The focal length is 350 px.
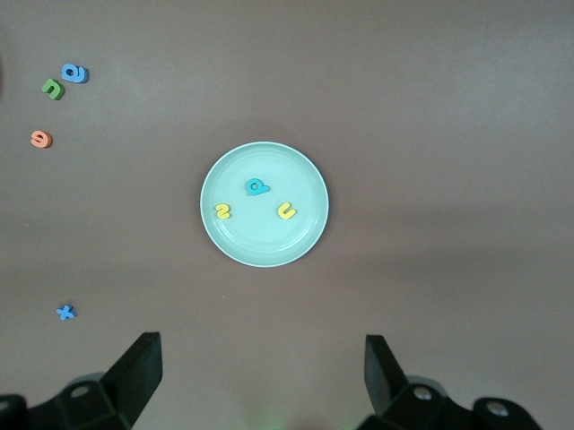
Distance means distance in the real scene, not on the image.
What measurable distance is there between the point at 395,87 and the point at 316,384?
0.533 meters

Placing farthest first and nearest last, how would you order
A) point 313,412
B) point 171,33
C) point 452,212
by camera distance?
point 313,412 > point 452,212 > point 171,33

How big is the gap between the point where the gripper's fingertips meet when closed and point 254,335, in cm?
48.2

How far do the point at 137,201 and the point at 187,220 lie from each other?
87 millimetres

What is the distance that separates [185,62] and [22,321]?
1.761 feet

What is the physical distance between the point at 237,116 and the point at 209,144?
6.3 cm

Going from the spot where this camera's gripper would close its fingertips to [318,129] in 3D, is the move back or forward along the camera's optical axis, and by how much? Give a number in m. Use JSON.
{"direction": "forward", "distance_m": 0.374}

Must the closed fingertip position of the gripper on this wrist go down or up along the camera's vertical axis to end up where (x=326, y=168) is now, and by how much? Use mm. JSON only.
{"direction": "up", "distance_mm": 135}

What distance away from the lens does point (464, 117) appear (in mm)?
532

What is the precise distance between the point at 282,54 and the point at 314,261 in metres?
0.329

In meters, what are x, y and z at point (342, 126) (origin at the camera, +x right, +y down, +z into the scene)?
(0.082, -0.139, 0.537)

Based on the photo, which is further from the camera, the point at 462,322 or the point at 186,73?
the point at 462,322

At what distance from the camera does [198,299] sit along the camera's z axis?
604 millimetres

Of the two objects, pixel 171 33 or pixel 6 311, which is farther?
pixel 6 311

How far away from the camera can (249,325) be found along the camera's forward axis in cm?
61.4

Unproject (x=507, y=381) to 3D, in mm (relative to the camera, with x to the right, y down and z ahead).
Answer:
(402, 304, 633)

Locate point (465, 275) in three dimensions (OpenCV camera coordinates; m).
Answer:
(0.302, 0.101, 0.589)

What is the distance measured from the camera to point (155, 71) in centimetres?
52.0

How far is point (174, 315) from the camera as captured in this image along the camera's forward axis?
61.1 centimetres

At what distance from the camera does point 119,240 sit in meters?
0.581

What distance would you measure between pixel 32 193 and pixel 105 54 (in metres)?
0.257

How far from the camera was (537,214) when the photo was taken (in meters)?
0.565

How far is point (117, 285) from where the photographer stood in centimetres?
59.9

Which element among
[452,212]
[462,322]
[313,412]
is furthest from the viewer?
[313,412]

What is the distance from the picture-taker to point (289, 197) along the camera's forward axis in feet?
1.823

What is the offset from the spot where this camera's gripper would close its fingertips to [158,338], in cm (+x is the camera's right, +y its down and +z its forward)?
(-4.8, -0.5, -0.8)

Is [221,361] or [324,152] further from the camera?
[221,361]
